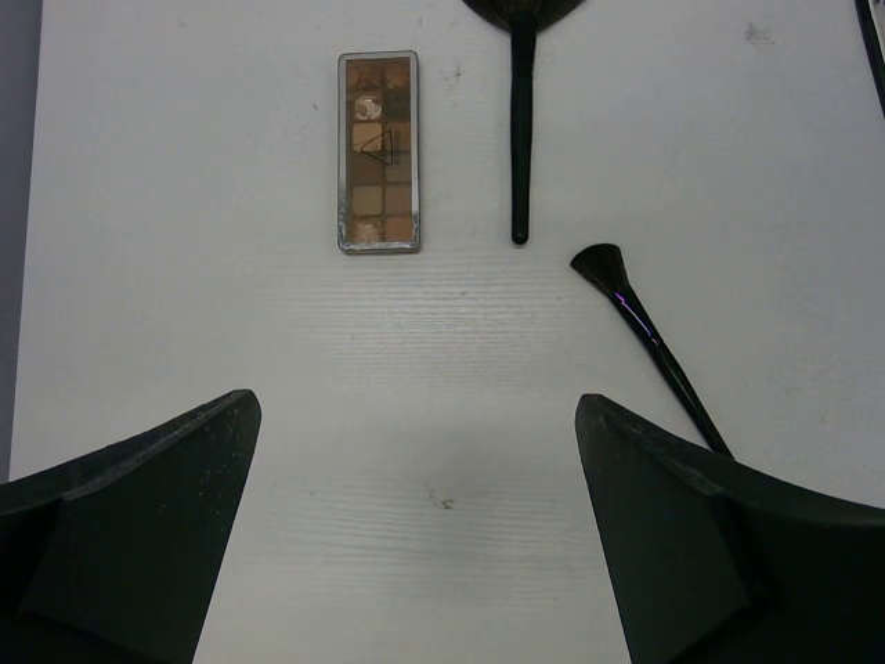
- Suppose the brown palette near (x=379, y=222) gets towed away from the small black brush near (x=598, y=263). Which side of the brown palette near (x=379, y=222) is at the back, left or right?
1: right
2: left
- 1
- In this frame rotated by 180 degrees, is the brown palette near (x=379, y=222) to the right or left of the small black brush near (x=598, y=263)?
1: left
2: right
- 2
